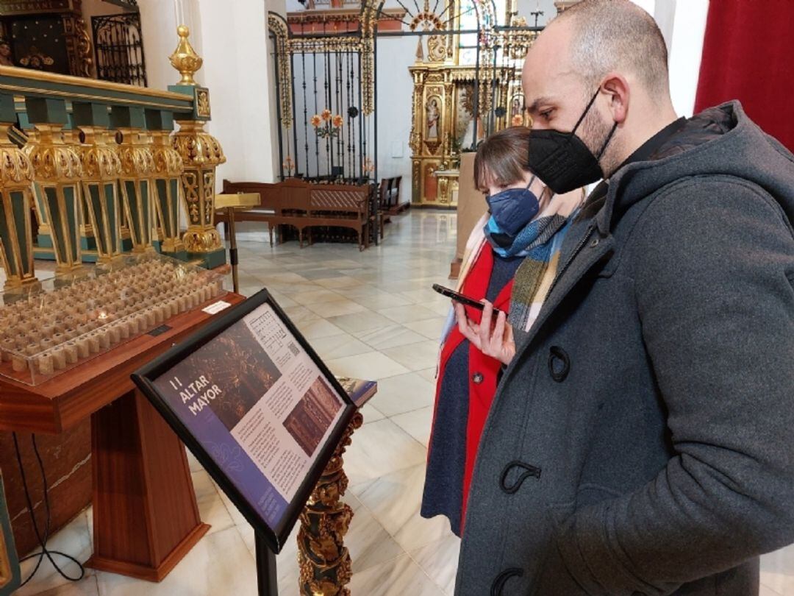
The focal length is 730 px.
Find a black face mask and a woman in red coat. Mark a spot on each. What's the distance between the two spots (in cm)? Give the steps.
Black face mask: at (565, 157), depth ~ 109.8 cm
Woman in red coat: at (492, 282), depth ~ 158.1 cm
Gap across the image ~ 18.4 cm
Depth gap = 158.1 - 109.8 = 48.3 cm
Total distance = sqrt(gap across the image**2 + depth gap**2) = sqrt(18.4**2 + 48.3**2) = 51.7 cm
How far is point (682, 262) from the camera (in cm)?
85.7
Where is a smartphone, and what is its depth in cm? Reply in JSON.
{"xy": [462, 298], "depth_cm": 135.2}
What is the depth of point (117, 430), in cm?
173.3
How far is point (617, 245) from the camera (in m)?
0.933
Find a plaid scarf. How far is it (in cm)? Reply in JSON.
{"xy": [532, 265], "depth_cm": 149.1}
